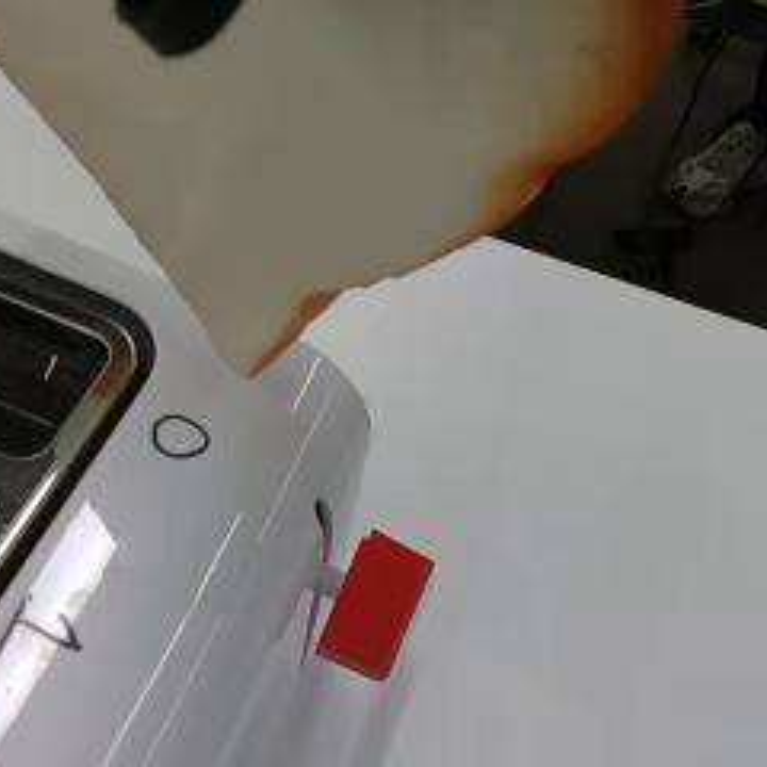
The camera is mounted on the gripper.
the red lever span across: 2cm.
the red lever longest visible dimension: 3cm.
